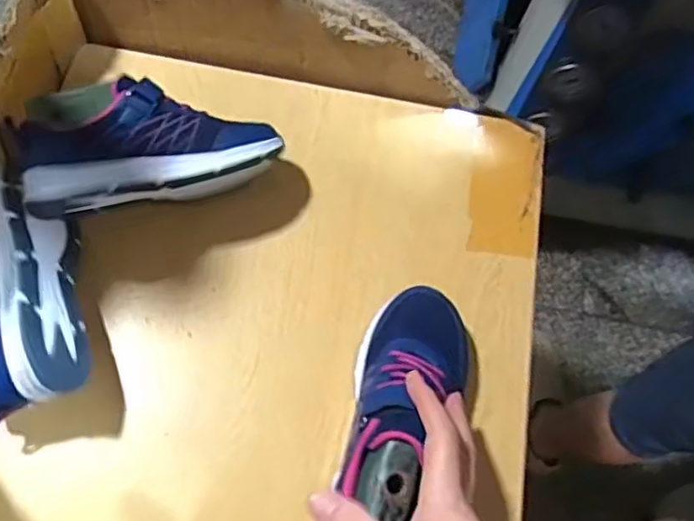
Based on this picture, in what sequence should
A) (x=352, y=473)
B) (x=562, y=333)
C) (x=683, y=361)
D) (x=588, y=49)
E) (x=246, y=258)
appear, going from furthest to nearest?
1. (x=562, y=333)
2. (x=588, y=49)
3. (x=683, y=361)
4. (x=246, y=258)
5. (x=352, y=473)

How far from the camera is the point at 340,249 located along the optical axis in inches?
23.10

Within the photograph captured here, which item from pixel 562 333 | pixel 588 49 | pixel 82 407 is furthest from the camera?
pixel 562 333

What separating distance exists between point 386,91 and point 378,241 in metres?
0.153

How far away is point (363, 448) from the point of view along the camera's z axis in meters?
0.449

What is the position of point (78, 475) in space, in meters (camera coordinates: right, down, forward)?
(-0.208, 0.166, 0.488)

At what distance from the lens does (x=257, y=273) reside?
1.864 feet

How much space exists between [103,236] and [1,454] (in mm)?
193

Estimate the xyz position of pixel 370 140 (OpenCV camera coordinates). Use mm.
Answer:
(20, -115, 621)

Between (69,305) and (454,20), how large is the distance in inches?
55.59

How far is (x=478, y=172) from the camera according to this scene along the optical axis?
24.56 inches

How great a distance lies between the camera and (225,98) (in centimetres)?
62.9

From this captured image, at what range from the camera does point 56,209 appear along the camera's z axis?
0.467 m

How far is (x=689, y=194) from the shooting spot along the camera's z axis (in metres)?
1.213

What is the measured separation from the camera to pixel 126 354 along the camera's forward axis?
20.60 inches

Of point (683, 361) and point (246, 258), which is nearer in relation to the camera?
point (246, 258)

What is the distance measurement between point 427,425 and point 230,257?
236 millimetres

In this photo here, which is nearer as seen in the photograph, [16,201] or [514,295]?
[16,201]

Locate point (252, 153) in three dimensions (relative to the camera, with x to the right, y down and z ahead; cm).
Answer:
(-7.7, -8.7, 51.8)

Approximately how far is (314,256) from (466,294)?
13.5cm

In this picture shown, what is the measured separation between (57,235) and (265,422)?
0.227 m

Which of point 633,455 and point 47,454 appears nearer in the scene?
point 47,454

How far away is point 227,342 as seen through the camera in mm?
540
